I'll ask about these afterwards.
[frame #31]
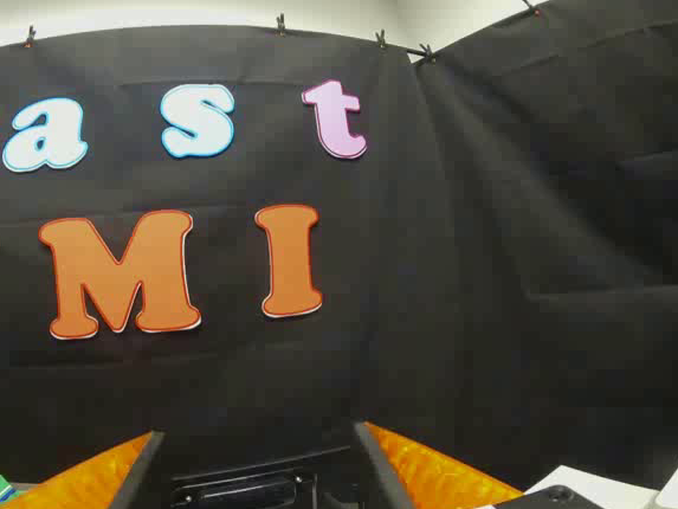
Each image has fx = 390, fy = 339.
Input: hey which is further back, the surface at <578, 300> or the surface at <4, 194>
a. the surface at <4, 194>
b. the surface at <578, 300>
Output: b
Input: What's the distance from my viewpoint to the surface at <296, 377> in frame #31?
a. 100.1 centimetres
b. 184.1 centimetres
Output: a
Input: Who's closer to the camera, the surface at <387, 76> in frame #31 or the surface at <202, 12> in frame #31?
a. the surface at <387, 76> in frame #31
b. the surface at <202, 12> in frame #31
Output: b
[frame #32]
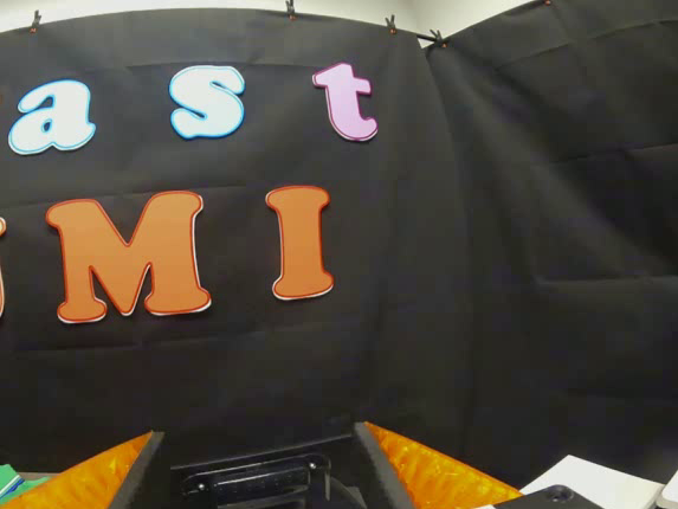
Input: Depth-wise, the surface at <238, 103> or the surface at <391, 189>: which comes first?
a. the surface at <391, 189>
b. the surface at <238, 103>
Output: b
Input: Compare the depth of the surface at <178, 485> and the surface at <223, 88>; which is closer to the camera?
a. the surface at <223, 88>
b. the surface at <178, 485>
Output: b
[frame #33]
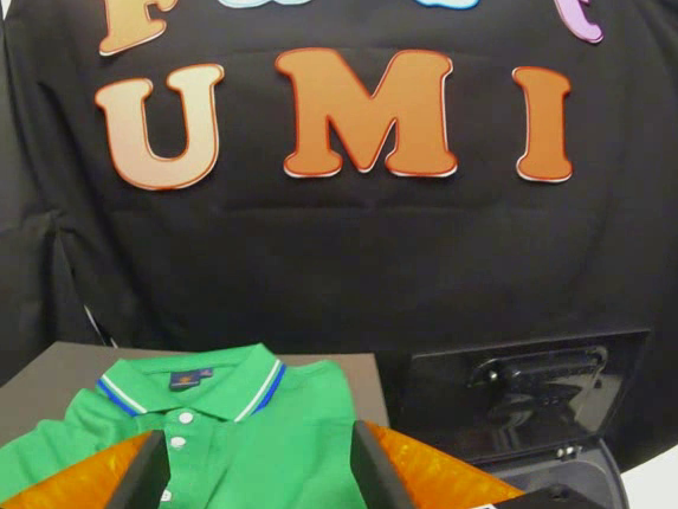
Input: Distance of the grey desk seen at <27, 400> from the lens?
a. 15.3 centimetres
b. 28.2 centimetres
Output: b
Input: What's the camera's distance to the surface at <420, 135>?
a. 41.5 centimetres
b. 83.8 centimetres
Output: b
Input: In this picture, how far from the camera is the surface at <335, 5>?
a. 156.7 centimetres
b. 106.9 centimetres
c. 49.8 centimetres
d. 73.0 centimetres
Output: d
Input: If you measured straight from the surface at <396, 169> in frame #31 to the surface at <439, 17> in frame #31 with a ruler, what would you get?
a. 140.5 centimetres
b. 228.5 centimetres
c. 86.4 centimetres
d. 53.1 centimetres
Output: c
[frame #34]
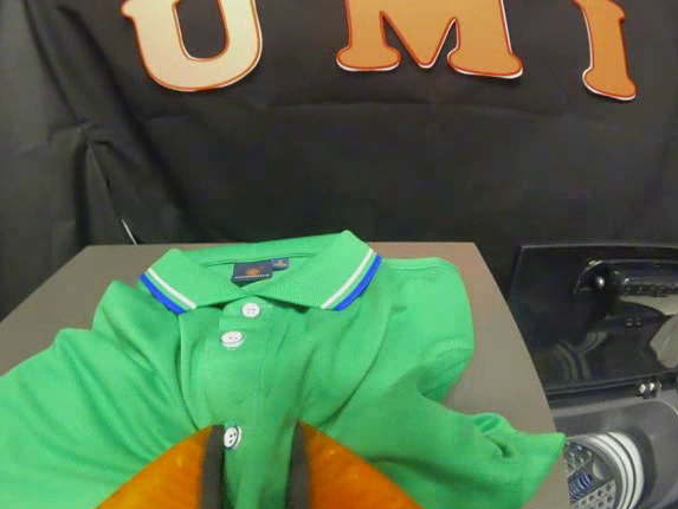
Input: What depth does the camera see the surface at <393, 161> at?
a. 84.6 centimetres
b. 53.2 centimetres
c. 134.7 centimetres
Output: a
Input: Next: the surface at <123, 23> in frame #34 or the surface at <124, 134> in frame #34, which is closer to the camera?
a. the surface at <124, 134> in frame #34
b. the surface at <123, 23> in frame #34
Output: b
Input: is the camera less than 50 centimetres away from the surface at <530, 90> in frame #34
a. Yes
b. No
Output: b
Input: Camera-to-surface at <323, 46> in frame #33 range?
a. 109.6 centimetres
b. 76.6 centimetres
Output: b
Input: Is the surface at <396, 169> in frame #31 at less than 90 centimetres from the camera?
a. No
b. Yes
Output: a
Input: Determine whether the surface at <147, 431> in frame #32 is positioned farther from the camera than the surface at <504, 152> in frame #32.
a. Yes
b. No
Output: b
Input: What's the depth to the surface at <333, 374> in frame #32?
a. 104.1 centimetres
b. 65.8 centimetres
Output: a
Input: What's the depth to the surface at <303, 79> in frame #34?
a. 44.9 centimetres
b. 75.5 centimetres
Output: b
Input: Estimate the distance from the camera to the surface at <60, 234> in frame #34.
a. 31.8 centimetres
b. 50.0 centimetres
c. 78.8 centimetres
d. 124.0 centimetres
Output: c
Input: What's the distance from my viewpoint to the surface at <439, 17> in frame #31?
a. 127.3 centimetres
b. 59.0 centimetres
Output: a
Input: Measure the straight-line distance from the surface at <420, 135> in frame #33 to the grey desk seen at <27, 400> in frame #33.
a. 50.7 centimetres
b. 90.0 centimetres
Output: b
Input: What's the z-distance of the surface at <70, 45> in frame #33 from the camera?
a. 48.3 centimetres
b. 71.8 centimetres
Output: b
